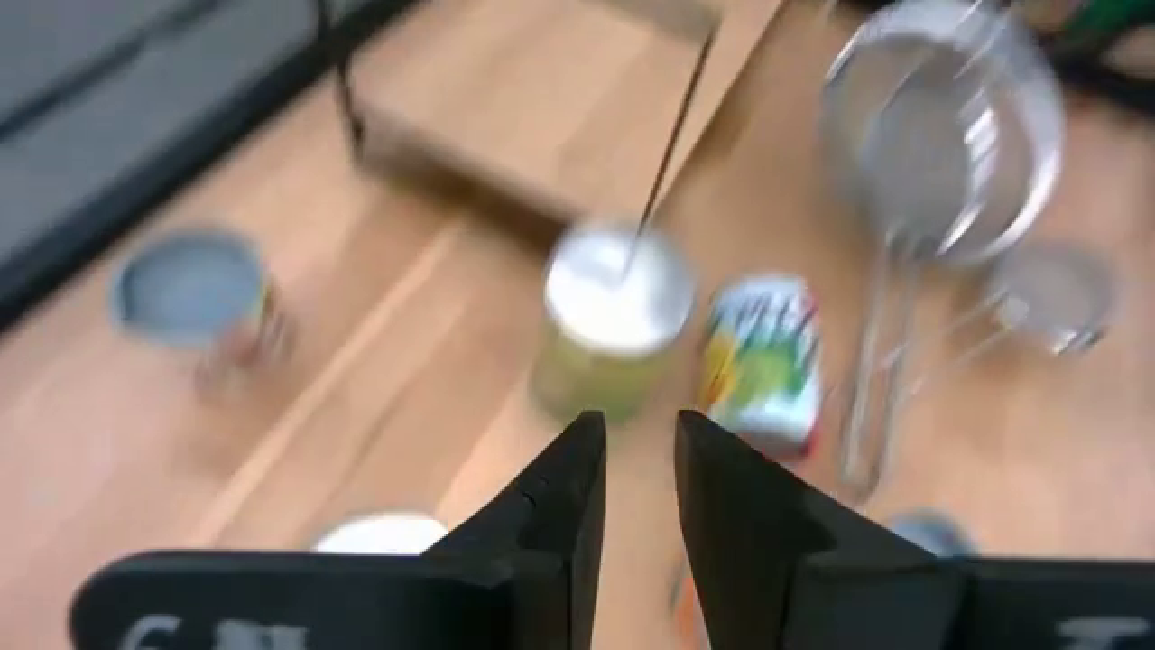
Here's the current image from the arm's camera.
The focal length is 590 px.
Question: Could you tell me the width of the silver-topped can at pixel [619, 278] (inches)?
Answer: 2.2

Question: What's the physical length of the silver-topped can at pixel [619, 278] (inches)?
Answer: 3.6

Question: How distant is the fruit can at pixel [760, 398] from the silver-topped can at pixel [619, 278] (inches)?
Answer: 3.6

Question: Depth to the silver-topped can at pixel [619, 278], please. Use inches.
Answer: 10.2

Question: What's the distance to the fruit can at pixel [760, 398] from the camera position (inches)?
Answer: 11.1

